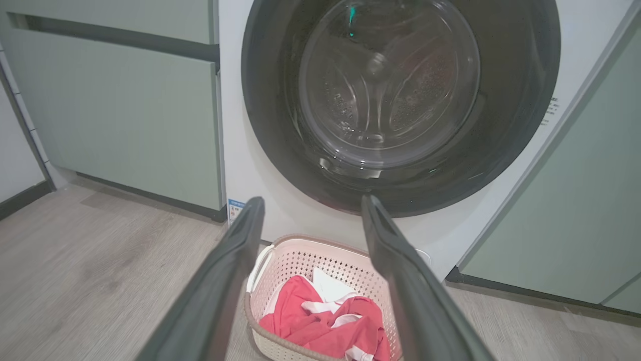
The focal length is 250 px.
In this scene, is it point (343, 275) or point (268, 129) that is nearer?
point (268, 129)

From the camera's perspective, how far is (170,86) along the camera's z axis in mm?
514

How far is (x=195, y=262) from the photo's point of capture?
65.1 centimetres

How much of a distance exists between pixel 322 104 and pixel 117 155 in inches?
23.02

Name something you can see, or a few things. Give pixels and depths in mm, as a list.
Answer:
- basket (321, 296): 576 mm

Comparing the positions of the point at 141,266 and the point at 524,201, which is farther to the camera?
the point at 141,266

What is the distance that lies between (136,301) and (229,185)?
335mm

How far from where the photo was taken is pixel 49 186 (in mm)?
752

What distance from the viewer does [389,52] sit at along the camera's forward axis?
0.417 meters

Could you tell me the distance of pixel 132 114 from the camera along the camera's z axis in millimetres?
571

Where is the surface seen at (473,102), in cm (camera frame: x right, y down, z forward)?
(25.2, -14.6, 39.5)

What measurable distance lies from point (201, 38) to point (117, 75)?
0.242 m

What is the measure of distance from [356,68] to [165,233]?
0.684 meters

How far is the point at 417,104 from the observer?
0.451 meters

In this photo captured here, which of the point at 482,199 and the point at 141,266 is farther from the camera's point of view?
the point at 141,266

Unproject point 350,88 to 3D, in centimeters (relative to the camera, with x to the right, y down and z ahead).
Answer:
(5.8, -19.7, 46.9)

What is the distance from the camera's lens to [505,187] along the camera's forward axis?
0.478 metres

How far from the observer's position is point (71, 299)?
1.708 ft
